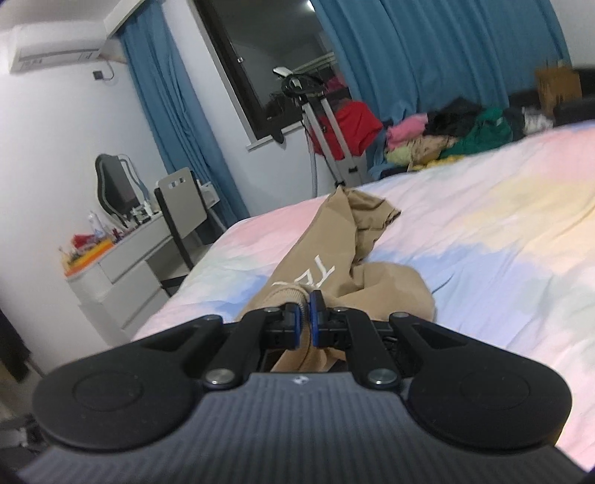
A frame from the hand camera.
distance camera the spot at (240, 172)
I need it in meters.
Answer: About 2.020 m.
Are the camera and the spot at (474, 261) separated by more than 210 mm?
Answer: Yes
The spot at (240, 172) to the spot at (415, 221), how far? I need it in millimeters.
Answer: It comes to 1752 mm.
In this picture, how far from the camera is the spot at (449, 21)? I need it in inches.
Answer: 42.8 in, roughly.
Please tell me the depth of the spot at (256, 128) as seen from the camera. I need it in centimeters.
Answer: 191.6 cm from the camera.
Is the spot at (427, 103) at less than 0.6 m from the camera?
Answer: No
